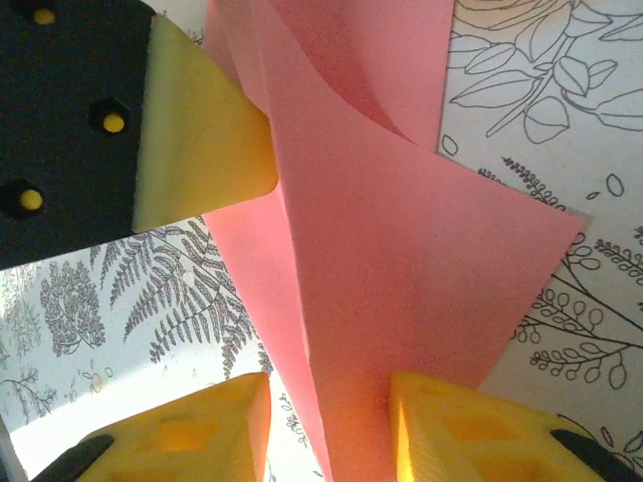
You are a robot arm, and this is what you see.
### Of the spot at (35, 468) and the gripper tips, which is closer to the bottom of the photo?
The spot at (35, 468).

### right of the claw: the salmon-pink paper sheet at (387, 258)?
yes

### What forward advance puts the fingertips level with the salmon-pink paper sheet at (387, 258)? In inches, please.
0.6 inches forward.

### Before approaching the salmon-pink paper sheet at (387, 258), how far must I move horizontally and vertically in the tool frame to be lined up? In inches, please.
0.6 inches right and 1.1 inches up.

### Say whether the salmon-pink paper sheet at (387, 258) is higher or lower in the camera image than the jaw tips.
Higher.

